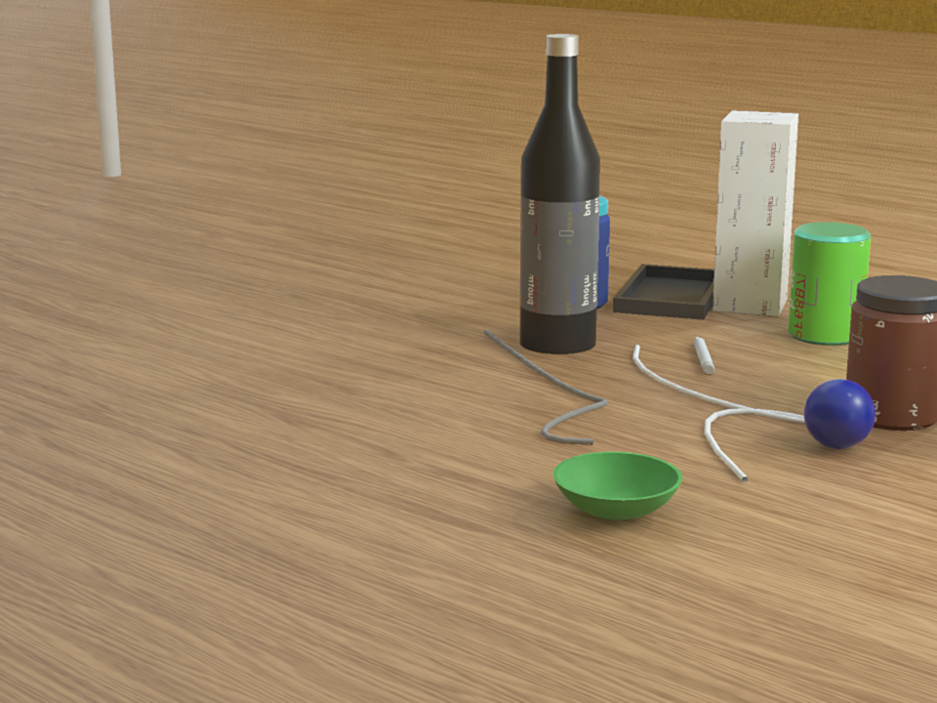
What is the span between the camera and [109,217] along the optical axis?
2.110m

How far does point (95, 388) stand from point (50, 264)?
48.5 centimetres

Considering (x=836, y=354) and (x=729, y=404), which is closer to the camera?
(x=729, y=404)

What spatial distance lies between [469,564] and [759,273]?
682 mm

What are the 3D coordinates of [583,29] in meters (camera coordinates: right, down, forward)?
(0.321, -0.899, 4.383)

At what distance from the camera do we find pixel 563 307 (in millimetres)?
1509

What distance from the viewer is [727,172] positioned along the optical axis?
1618mm

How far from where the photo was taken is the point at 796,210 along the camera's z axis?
2.141m

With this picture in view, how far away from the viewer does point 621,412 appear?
1.364 m

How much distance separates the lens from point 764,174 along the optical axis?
5.272ft

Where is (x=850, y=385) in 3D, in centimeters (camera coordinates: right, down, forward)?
(30.7, 2.7, 126.0)

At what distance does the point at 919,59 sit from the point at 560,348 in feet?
8.262

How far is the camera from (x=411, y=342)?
1563 millimetres

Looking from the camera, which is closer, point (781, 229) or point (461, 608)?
point (461, 608)

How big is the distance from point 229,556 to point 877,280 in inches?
23.83

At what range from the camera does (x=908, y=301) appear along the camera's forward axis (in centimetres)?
128.2

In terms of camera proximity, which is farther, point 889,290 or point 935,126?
point 935,126
